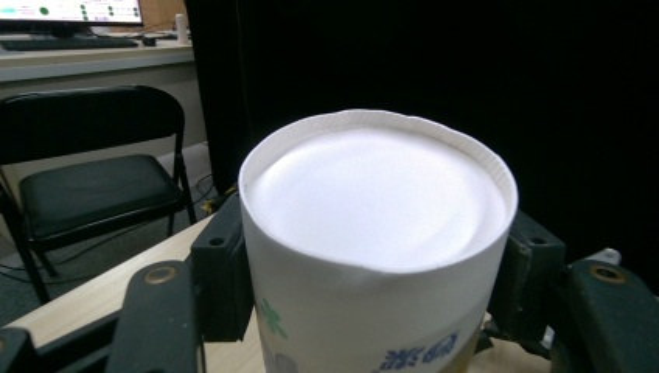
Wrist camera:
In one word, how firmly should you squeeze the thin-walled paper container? Gently
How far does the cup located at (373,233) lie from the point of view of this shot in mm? Roughly 68mm.
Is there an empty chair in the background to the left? Yes, there is.
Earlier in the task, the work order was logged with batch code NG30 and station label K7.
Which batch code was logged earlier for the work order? NG30
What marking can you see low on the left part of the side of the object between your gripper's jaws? A green star-like or floral print
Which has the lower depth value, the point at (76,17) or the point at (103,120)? Going with the point at (103,120).
